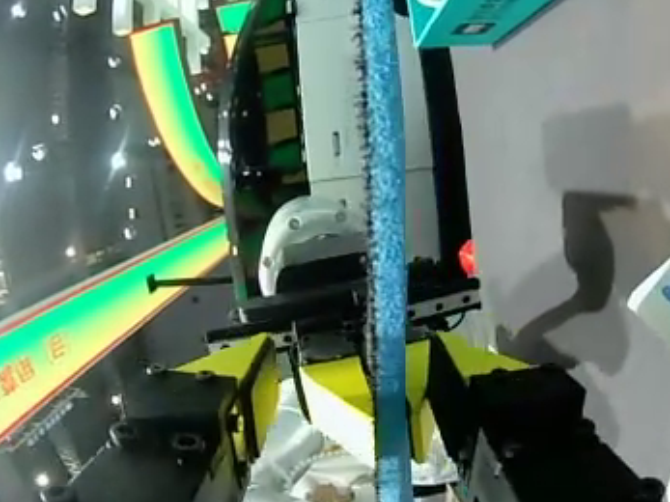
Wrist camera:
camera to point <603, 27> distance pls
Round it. 0.3 m or so.
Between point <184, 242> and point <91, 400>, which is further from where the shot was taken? Point <184, 242>, I'd say.
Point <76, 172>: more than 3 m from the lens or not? yes
